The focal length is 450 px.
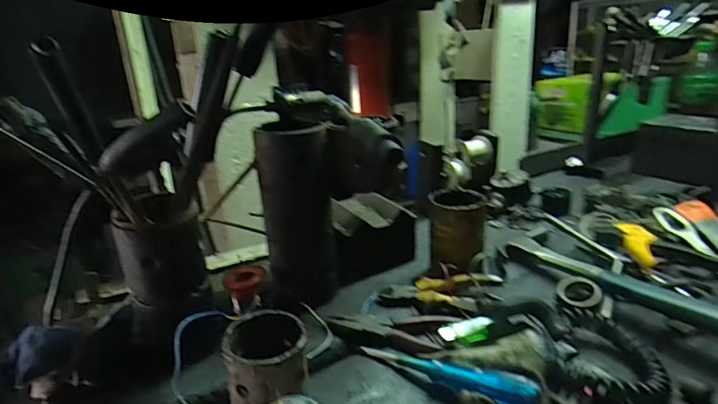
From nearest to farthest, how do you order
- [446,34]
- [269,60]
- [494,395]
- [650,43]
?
1. [494,395]
2. [269,60]
3. [650,43]
4. [446,34]

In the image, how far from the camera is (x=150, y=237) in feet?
1.427

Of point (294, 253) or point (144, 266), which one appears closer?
point (144, 266)

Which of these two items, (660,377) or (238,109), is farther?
(238,109)

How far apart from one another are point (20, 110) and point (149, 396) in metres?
0.296

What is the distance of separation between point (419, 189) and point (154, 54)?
18.70 inches

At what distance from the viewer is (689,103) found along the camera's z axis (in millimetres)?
1085

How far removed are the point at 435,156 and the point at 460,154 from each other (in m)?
0.064

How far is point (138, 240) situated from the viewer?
433 millimetres

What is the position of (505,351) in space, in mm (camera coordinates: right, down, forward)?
(146, 149, 448)

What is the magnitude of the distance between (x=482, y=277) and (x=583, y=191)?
0.409 meters

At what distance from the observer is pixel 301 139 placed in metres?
0.529

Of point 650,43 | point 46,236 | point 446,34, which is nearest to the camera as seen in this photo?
point 650,43

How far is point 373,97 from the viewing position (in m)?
1.068

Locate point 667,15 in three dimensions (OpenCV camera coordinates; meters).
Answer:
(0.679, -0.409, 0.992)

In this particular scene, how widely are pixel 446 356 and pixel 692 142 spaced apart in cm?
63.7

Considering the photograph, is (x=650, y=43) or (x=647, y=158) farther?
(x=650, y=43)

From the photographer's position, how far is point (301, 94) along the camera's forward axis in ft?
1.922

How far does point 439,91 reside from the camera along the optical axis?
137.8cm

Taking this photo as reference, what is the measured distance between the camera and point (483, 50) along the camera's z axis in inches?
50.71

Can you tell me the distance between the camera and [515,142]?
1.144 meters

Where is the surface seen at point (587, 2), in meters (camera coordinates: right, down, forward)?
(0.977, -0.854, 1.930)

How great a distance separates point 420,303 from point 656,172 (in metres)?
0.596
